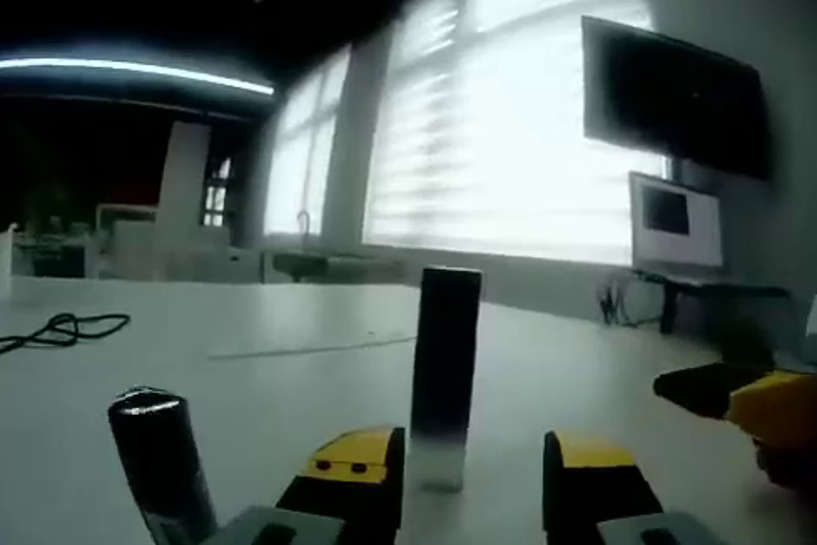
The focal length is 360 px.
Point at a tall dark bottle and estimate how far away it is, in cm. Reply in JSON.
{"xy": [446, 376], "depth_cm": 17.0}
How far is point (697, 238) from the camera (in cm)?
81.0
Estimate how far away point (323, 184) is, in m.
2.746
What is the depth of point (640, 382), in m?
0.382
